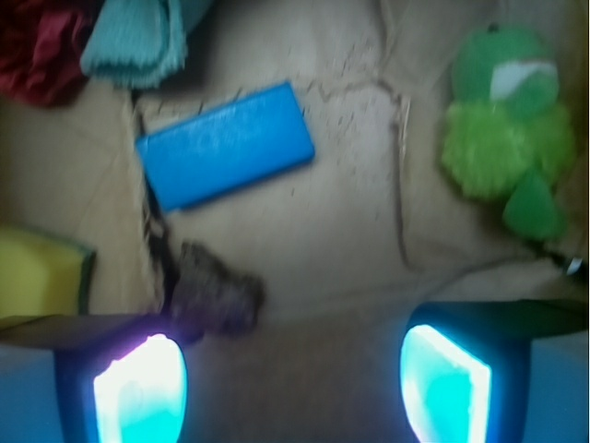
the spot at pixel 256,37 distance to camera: 0.120 m
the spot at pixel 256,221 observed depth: 0.131 m
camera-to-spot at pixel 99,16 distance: 0.098 m
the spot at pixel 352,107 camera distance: 0.123 m
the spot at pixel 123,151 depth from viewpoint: 0.123 m
